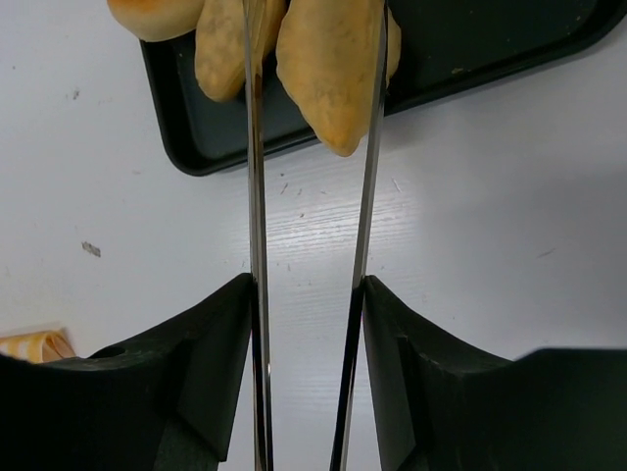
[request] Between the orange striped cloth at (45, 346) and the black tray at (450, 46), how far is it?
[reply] 0.53 m.
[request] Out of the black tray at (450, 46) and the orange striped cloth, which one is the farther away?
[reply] The orange striped cloth.
